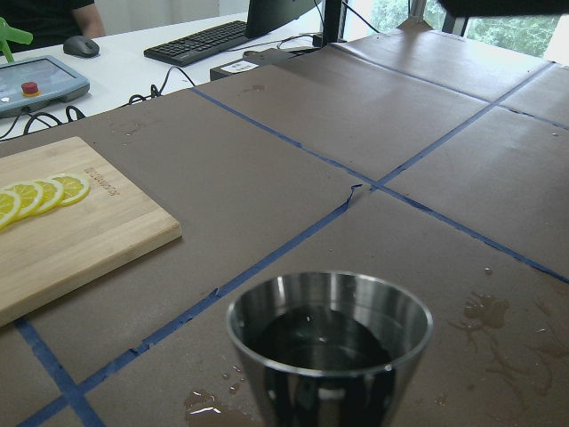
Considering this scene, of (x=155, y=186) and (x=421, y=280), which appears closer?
(x=421, y=280)

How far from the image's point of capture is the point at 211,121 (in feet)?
2.100

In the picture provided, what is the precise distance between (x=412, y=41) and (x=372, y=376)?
3.541 ft

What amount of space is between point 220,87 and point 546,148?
548 mm

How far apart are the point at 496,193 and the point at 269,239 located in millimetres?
309

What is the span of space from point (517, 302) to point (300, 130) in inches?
15.01

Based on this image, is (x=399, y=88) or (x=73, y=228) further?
(x=399, y=88)

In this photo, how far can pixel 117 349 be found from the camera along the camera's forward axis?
32.3 cm

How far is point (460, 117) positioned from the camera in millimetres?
713

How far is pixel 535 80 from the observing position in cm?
89.7

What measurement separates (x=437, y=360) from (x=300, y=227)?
192 mm

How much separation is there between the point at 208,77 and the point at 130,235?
0.746 metres

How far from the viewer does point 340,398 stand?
170 millimetres

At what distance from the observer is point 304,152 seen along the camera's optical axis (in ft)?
1.919

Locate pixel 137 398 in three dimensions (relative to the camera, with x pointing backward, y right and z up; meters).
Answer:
(-0.293, -0.105, -0.130)

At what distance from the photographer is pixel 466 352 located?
13.39 inches

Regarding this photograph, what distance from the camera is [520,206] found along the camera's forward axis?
512 mm

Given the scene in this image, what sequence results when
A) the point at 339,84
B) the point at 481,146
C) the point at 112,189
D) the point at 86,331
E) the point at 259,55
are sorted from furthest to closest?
the point at 259,55 → the point at 339,84 → the point at 481,146 → the point at 112,189 → the point at 86,331

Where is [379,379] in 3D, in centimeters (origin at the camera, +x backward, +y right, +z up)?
(-17.0, 3.9, -6.7)

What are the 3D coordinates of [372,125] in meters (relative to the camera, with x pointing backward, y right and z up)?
(-0.666, 0.142, 0.145)

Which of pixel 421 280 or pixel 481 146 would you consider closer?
pixel 421 280

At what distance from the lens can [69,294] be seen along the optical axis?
362mm

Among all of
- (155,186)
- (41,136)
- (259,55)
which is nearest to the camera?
(155,186)
